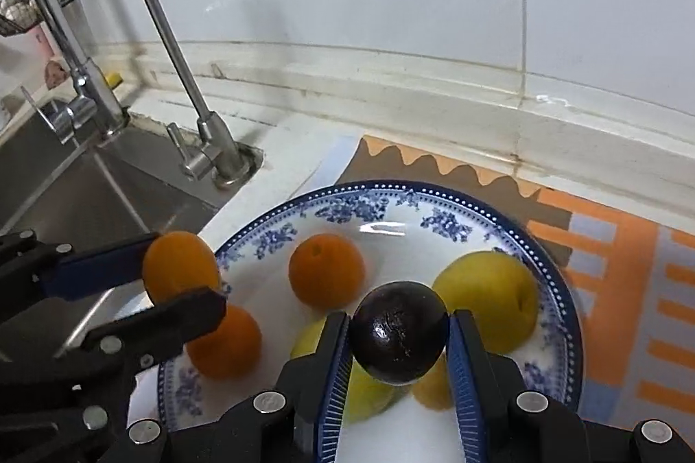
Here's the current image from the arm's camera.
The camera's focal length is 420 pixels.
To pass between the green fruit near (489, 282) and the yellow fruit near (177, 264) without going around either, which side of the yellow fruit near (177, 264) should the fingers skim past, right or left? Right
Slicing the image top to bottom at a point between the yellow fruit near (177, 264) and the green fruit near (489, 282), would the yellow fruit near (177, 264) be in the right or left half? Left
